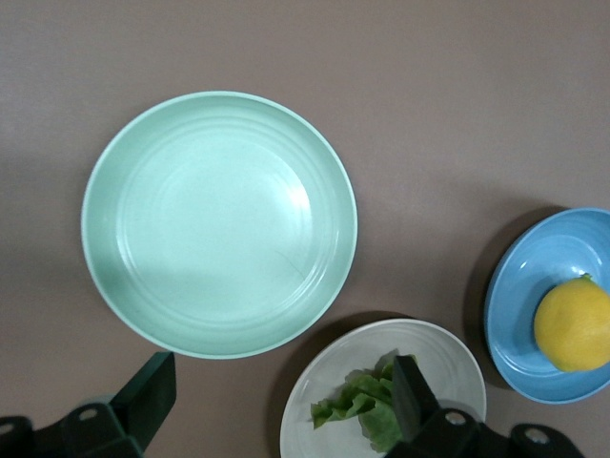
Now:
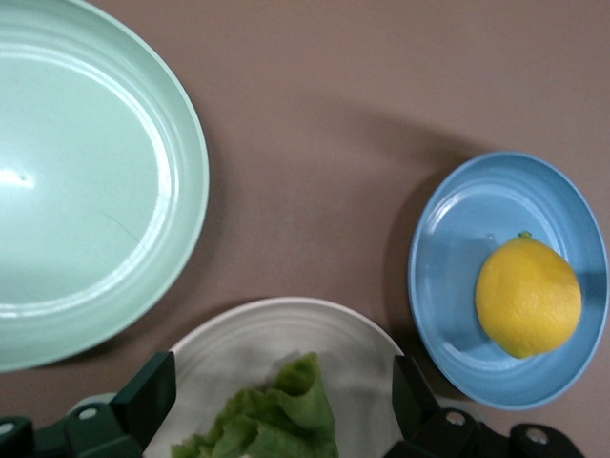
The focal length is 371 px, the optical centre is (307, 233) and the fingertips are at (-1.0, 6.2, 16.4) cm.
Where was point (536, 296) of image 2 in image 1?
[586, 332]
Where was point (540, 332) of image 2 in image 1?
[584, 358]
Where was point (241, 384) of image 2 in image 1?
[357, 368]
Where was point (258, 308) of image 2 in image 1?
[379, 325]
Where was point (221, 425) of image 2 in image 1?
[348, 396]
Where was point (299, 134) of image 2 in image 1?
[411, 192]
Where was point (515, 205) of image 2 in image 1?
[580, 248]
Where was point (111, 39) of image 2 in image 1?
[291, 125]
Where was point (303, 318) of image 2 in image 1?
[406, 329]
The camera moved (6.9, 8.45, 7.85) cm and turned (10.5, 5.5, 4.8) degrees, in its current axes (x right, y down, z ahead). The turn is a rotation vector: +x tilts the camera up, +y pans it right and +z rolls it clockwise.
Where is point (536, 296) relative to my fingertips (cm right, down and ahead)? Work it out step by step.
Match in image 1: (586, 332)
Lens distortion: small
With the camera's turn undone = (586, 332) rotated by (-10.5, -5.5, -4.8) degrees = (558, 377)
Disparity in y = 377 - 296 = 81 px
Pixels from centre = 377 - 233 = 144 px
Depth = (focal length * move down - pixels from centre * move ahead) / disparity = (371 * 8.45 - 144 * 7.85) / 81 = (3134.95 - 1130.4) / 81 = 2004.55 / 81 = 24.7 cm
Right of the camera ~ 15.4 cm
Down from the camera ~ 4.3 cm
From the fingertips = (right, down, depth) - fingertips = (15.4, 4.3, 24.7) - (-1.0, 6.2, 16.4) = (16.4, -1.9, 8.3) cm
If I closed now, would that point be between the fingertips? no
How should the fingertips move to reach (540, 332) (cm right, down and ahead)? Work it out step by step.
Match in image 1: (584, 358)
Lens distortion: small
With the camera's turn undone = (584, 358) rotated by (-10.5, -5.5, -4.8) degrees = (562, 405)
Disparity in y = 405 - 332 = 73 px
Pixels from centre = 405 - 233 = 172 px
Depth = (focal length * move down - pixels from centre * move ahead) / disparity = (371 * 8.45 - 172 * 7.85) / 73 = (3134.95 - 1350.2) / 73 = 1784.75 / 73 = 24.4 cm
Right of the camera ~ 15.5 cm
Down from the camera ~ 6.6 cm
From the fingertips = (right, down, depth) - fingertips = (15.5, 6.6, 24.4) - (-1.0, 6.2, 16.4) = (16.5, 0.4, 8.0) cm
If I closed now, would that point be between the fingertips? no
